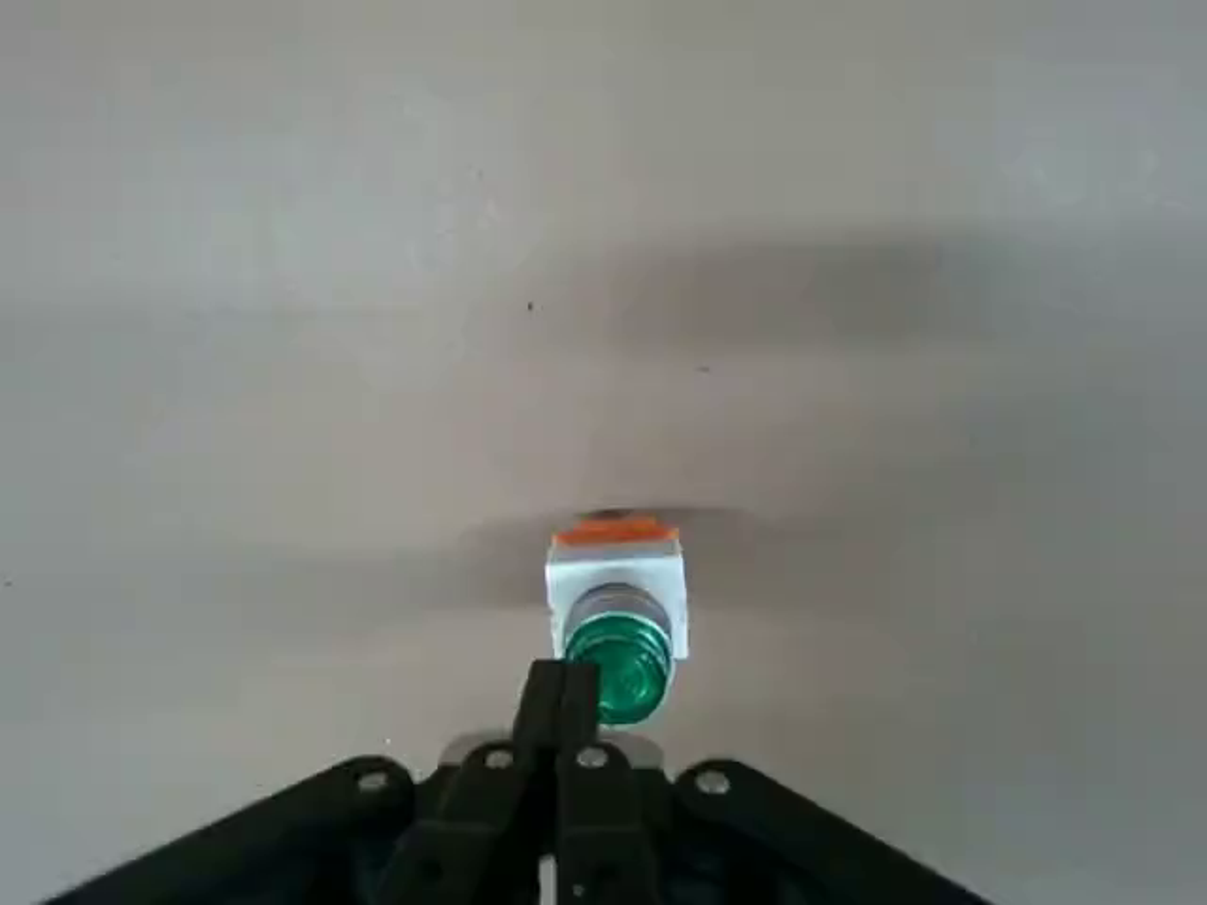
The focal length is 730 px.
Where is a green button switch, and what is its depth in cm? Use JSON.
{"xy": [630, 649], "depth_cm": 16.4}
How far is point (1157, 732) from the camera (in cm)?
25.2
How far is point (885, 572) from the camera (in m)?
0.24
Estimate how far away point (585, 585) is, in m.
0.19
